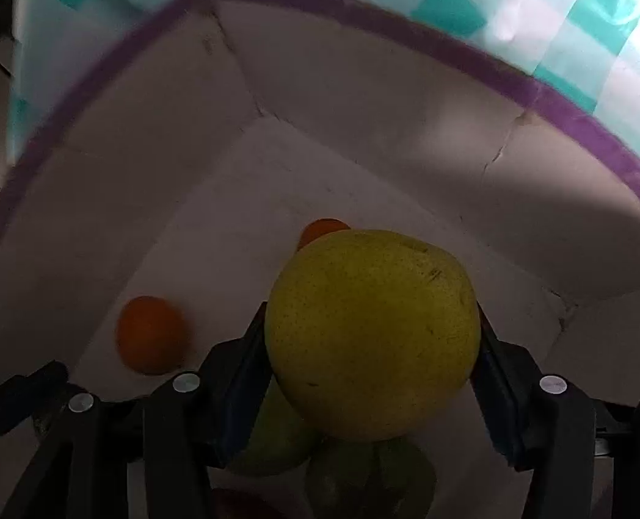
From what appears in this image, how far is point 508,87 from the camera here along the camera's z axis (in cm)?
10.6

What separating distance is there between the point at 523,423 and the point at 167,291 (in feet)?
0.699

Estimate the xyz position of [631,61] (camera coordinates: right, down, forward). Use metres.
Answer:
(0.254, -0.159, 0.198)

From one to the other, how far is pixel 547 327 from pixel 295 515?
0.181m

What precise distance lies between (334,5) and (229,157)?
13.6cm

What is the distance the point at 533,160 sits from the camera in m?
0.124

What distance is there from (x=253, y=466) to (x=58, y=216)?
155 millimetres

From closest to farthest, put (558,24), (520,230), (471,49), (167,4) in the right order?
1. (471,49)
2. (167,4)
3. (520,230)
4. (558,24)

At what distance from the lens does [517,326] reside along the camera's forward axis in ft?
0.608

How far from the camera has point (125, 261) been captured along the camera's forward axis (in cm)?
22.4

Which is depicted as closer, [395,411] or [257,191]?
[395,411]

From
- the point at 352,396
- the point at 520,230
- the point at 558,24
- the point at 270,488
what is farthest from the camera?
the point at 558,24

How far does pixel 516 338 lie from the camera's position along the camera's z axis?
184 mm

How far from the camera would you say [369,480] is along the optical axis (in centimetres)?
13.2

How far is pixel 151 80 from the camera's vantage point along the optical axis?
0.159 meters

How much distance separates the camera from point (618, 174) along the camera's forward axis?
9.3cm

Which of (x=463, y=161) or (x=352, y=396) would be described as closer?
(x=352, y=396)

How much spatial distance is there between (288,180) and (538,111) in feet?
0.506

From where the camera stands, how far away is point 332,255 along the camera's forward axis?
3.33 inches

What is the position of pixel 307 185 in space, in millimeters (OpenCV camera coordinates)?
(-8, -45, 224)

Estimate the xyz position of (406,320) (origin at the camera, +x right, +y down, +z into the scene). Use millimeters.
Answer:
(17, 13, 75)

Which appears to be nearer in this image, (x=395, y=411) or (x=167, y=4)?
(x=395, y=411)

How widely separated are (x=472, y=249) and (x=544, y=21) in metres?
0.204
